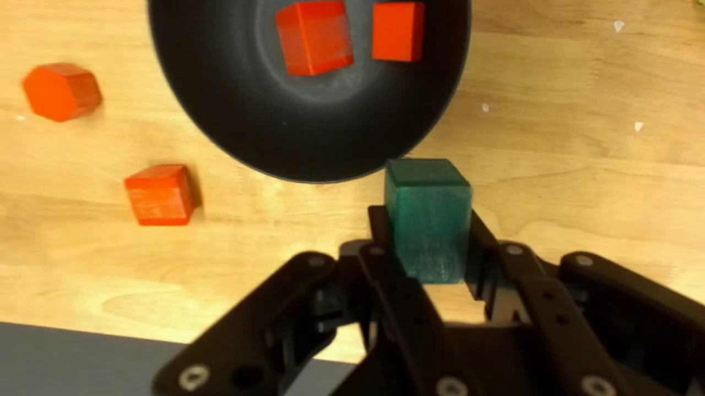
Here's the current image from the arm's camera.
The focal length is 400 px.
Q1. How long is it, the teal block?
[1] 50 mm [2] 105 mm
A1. 1

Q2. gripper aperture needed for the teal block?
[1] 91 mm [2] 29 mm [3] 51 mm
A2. 2

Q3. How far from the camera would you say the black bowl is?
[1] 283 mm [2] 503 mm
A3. 1

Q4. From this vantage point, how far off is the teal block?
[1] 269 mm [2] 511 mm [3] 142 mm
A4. 3

